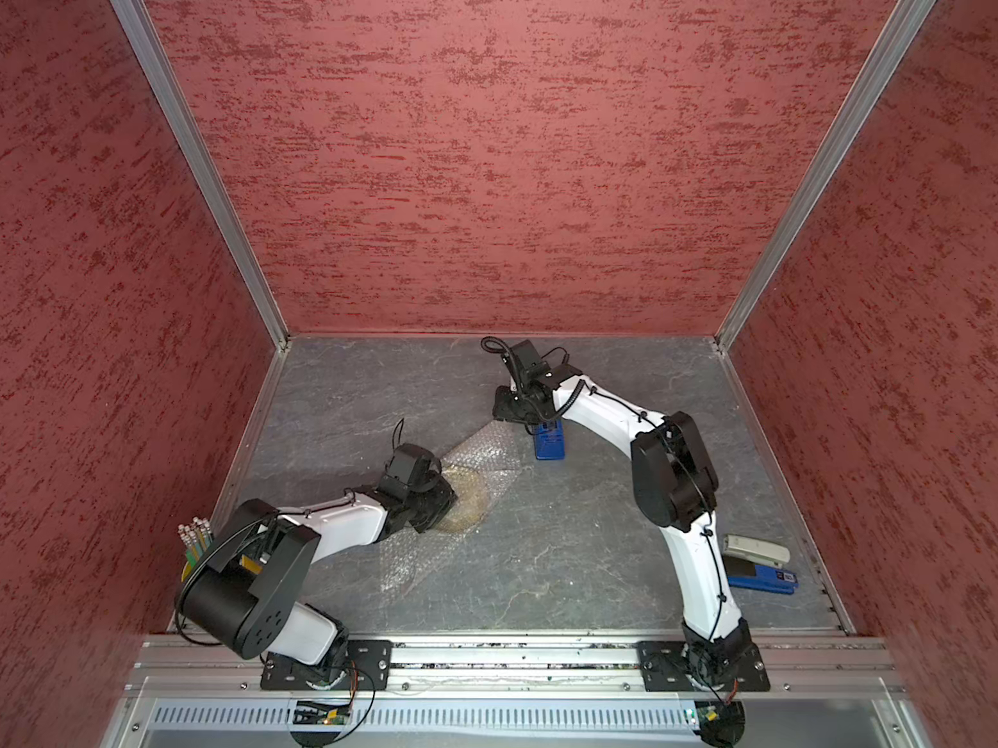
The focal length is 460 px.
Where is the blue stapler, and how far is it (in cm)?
(766, 579), 81.9 cm
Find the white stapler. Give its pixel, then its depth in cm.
(768, 553), 84.3 cm
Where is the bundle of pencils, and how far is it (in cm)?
(197, 535), 71.6 cm
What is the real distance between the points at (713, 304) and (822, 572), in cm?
64.3
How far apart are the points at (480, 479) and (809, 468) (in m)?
0.68
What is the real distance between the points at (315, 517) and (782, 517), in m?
0.90
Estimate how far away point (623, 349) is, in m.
1.22
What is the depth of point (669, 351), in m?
1.21
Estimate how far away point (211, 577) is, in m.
0.46
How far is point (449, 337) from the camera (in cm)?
126.4
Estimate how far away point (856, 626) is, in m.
0.84
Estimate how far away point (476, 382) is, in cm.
114.3
